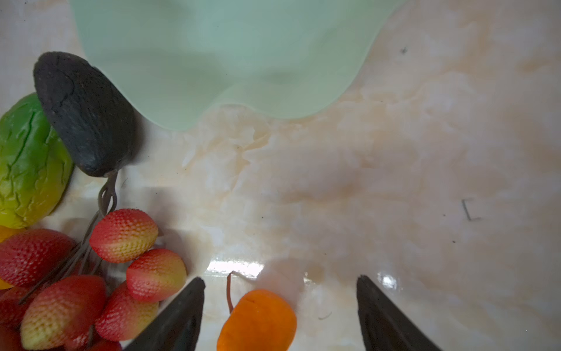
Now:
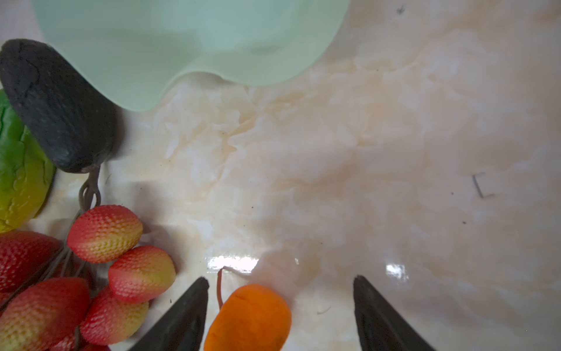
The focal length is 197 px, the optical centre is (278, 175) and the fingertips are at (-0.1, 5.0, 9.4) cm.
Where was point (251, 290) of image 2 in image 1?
[260, 294]
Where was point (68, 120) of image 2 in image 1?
[96, 129]
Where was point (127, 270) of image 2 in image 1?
[144, 271]
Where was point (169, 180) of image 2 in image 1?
[184, 187]
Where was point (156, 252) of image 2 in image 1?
[171, 255]
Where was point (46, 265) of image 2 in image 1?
[64, 262]
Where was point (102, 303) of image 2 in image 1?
[118, 301]
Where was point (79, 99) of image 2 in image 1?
[107, 109]
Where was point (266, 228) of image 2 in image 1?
[274, 237]
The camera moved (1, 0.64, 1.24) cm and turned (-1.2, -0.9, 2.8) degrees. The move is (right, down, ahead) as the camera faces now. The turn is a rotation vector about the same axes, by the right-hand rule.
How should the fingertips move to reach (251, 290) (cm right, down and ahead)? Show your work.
Match in image 1: (260, 294)
Lens distortion: small
Without the rotation = (260, 294) rotated by (1.2, 0.9, -2.8) degrees = (269, 289)
Parallax in x = 269 - 251 = 18 px
Pixels from centre = 269 - 278 = -9 px
Depth = (focal length × move right - pixels from centre × move ahead) / parallax = (197 × 1 - (-9) × 1.24) / 18 = (197 - (-11.16)) / 18 = 208.16 / 18 = 11.6 cm
Right of the camera ≈ -1.6 cm
Down from the camera ≈ 6.3 cm
From the fingertips = (right, down, depth) - fingertips = (-1.6, 6.3, 11.6) - (-0.1, 5.0, 9.4) = (-1.5, 1.3, 2.2) cm
Between the fingers? no
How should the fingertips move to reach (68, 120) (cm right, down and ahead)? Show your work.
Match in image 1: (96, 129)
Lens distortion: small
Without the rotation = (96, 129) rotated by (1.2, 0.9, -2.8) degrees = (99, 134)
Parallax in x = 99 - 68 = 31 px
Pixels from centre = 99 - 278 = -179 px
Depth = (focal length × move right - pixels from centre × move ahead) / parallax = (197 × 1 - (-179) × 1.24) / 31 = (197 - (-221.96)) / 31 = 418.96 / 31 = 13.5 cm
Right of the camera ≈ -14.5 cm
Down from the camera ≈ -3.6 cm
From the fingertips = (right, down, depth) - fingertips = (-14.5, -3.6, 13.5) - (-0.1, 5.0, 9.4) = (-14.4, -8.6, 4.1) cm
Between the fingers? no
